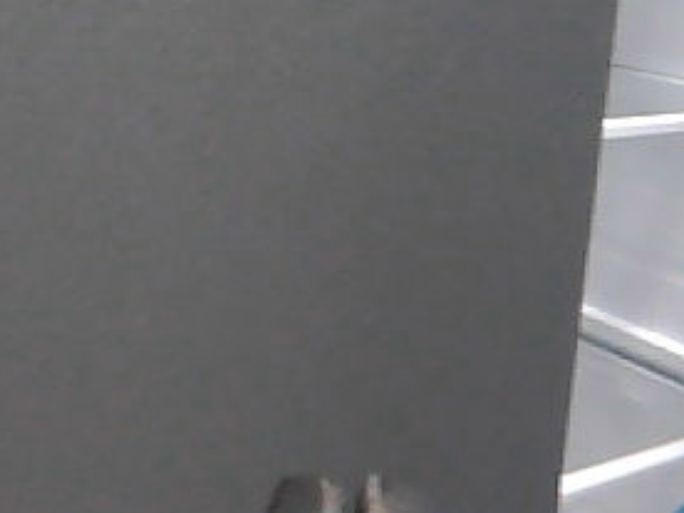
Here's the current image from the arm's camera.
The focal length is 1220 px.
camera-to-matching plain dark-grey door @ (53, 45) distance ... 0.332 meters
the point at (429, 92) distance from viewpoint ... 0.400 meters
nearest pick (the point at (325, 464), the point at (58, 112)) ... the point at (58, 112)
